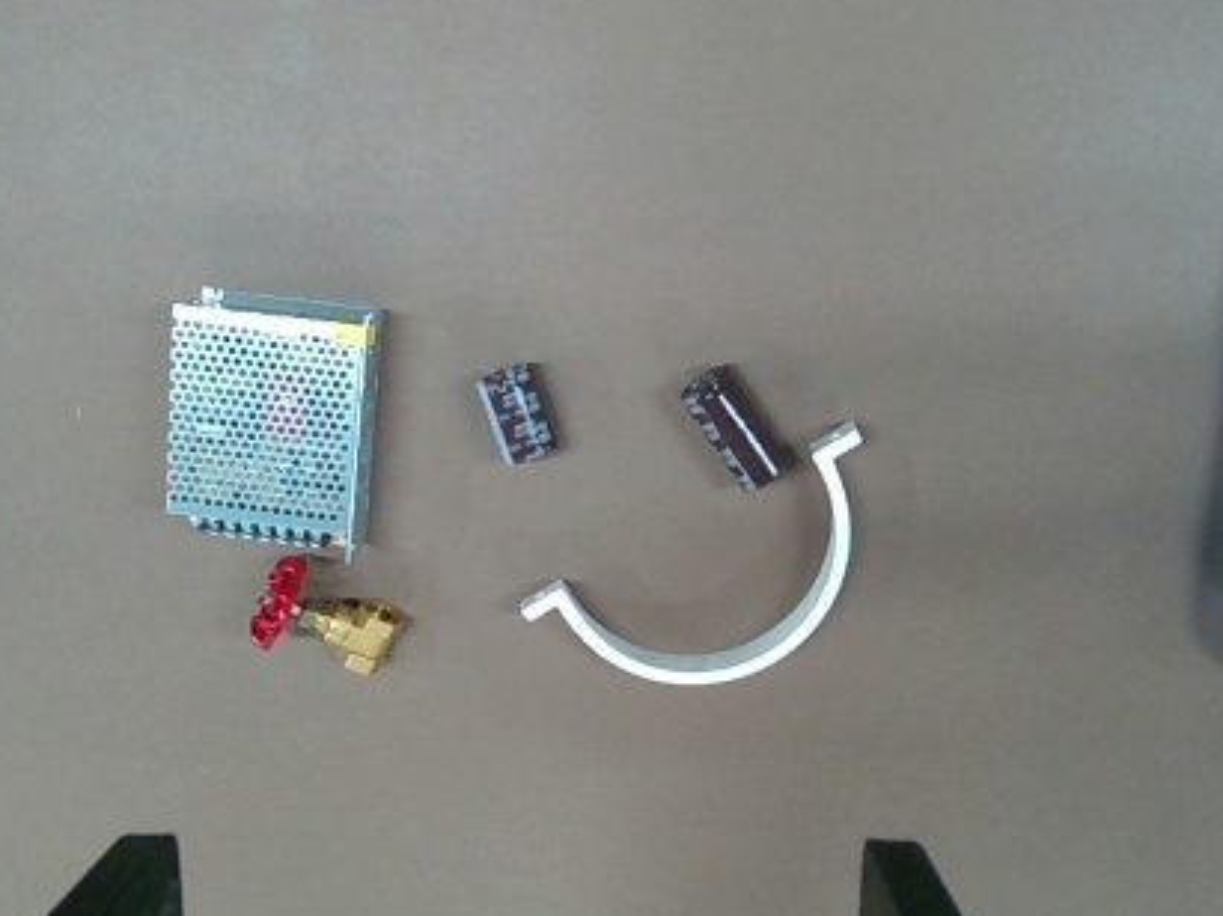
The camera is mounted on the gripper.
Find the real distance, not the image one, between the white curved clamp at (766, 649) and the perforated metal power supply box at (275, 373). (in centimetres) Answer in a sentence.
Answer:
The Euclidean distance from the white curved clamp at (766, 649) to the perforated metal power supply box at (275, 373) measures 29.1 cm.
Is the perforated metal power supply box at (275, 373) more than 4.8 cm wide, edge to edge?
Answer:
yes
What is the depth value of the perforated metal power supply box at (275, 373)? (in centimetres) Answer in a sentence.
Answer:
Along the camera's viewing axis, the perforated metal power supply box at (275, 373) is 57.9 cm out.
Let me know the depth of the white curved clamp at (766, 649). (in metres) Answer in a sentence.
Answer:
Looking through the camera, the white curved clamp at (766, 649) is about 0.610 m away.
